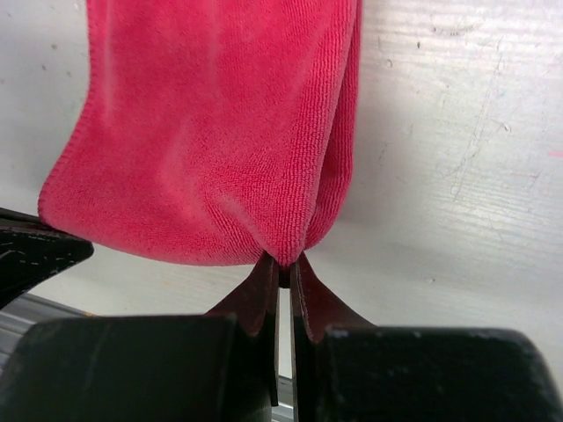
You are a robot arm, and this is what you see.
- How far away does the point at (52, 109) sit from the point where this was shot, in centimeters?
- Roughly 21.4 cm.
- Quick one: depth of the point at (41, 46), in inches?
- Its depth is about 7.9 in.
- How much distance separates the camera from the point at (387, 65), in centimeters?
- About 15.7 cm from the camera.
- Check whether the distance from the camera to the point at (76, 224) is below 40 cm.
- Yes
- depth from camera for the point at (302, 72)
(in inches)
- The depth is 5.8 in.
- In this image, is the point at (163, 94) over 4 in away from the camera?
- Yes
